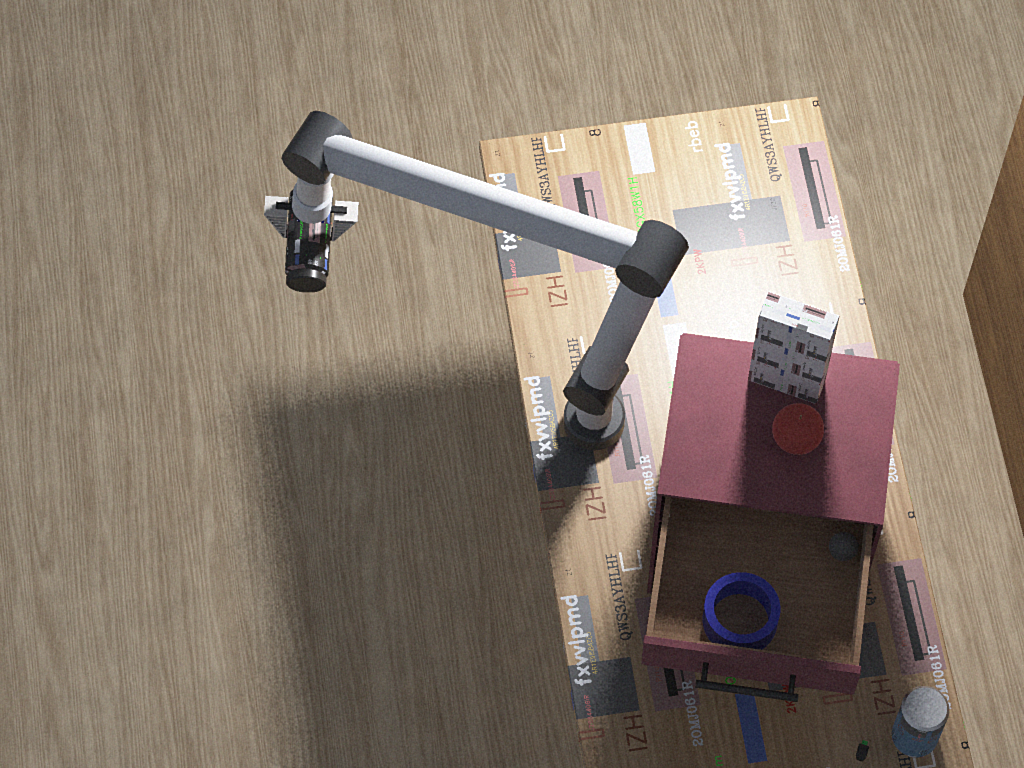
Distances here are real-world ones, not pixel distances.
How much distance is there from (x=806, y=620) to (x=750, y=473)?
210 mm

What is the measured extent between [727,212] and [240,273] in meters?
1.204

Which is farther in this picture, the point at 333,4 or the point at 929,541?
the point at 333,4

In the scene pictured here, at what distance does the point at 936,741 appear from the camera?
3.823 m

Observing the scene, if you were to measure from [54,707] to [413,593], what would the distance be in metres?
0.653

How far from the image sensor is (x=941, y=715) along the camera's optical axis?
376.0 cm

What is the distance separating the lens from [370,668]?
4.766m

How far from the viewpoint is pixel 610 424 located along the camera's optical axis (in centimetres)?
405.2

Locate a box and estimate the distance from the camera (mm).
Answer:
(792,347), 3590 mm

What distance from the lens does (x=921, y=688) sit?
12.394ft

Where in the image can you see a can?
[920,721]

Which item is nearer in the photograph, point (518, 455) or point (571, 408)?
point (571, 408)

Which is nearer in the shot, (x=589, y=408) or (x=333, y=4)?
(x=589, y=408)

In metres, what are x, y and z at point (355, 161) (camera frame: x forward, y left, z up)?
(3.712, 0.212, 0.302)

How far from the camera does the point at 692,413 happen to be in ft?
12.141

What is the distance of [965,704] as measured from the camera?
4.731 meters

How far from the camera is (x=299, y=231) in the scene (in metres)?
4.020

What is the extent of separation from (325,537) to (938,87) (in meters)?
1.487

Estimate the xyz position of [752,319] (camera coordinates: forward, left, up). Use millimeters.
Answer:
(4167, -366, 98)
